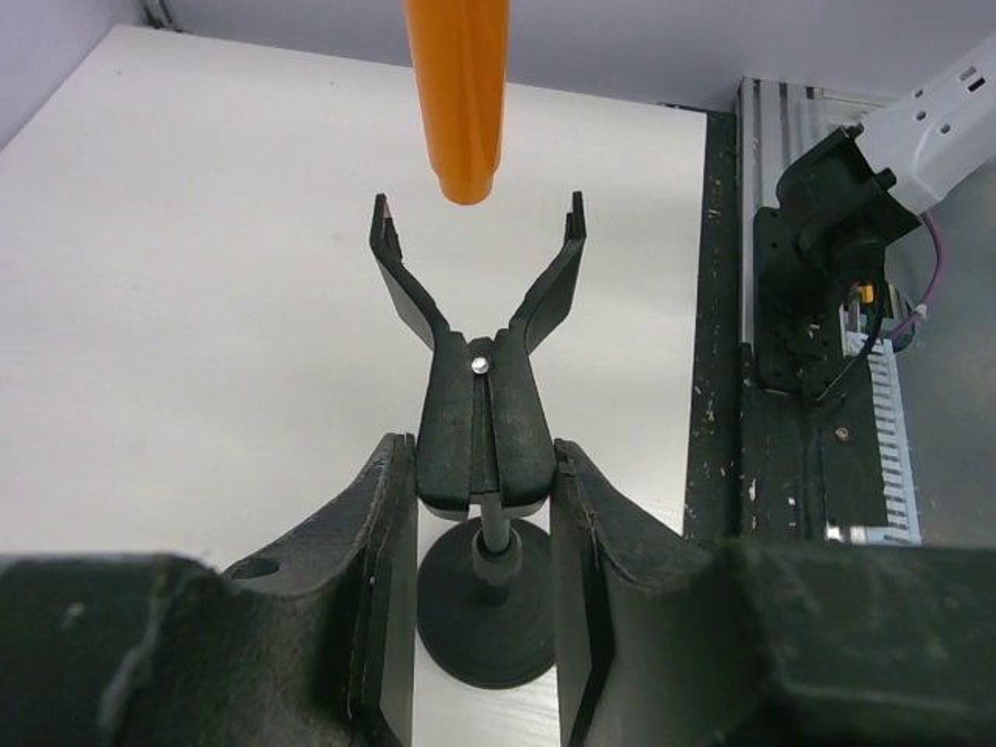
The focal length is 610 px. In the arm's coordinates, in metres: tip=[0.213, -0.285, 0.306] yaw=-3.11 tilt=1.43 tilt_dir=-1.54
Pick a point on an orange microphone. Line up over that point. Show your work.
Orange microphone: at (458, 38)
Going straight down, the gripper lands at: (485, 451)
Offset right in the picture ≈ -0.009 m
Offset up in the picture ≈ 0.130 m
Picture right, in the arm's axes = (cos(yaw), sin(yaw)) = (cos(-3.11), sin(-3.11)) = (-1.000, -0.032)
Picture up, in the arm's axes = (-sin(yaw), cos(yaw)) = (0.032, -1.000)
Move = offset right × picture right + offset up × picture up = -0.009 × (-1.000, -0.032) + 0.130 × (0.032, -1.000) = (0.013, -0.130) m
New position = tip + move = (0.213, -0.285) + (0.013, -0.130) = (0.226, -0.415) m
Distance to move = √(0.013² + (-0.130)²) = 0.131 m
Already lined up (within 0.02 m)? 0.131 ≥ 0.02, so no
